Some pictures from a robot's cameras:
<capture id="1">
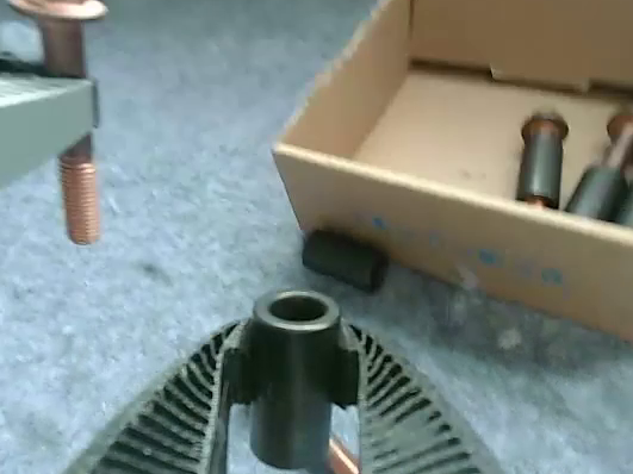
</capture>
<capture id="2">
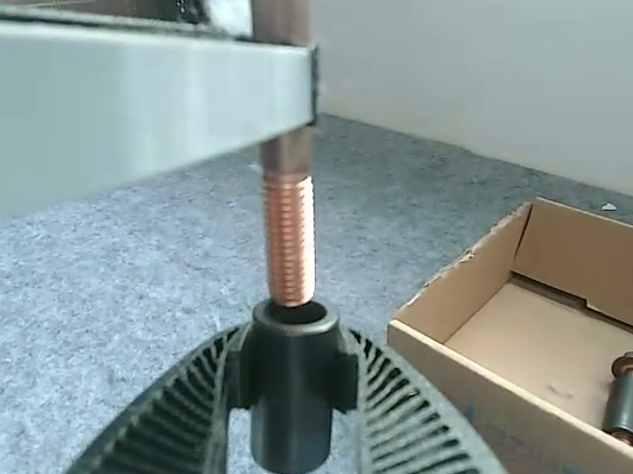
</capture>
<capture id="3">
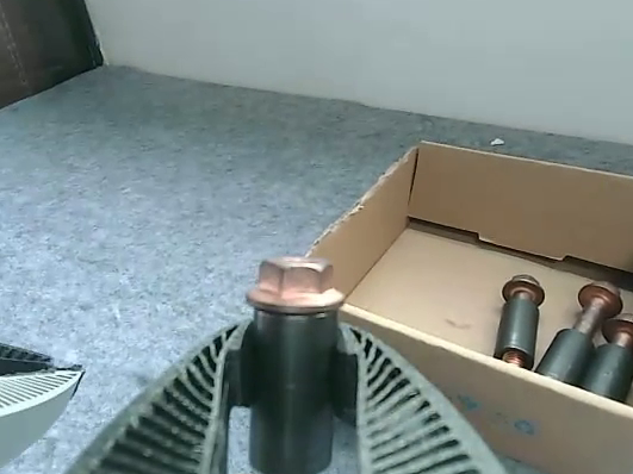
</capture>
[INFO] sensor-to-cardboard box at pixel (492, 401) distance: 8.1 in
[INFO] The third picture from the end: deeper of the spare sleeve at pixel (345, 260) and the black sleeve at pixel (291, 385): the spare sleeve
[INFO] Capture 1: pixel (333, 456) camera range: 7.2 in
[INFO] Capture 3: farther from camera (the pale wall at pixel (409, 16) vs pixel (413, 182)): the pale wall at pixel (409, 16)
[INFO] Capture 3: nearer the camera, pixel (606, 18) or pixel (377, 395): pixel (377, 395)
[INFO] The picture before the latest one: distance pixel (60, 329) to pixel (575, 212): 12.6 in
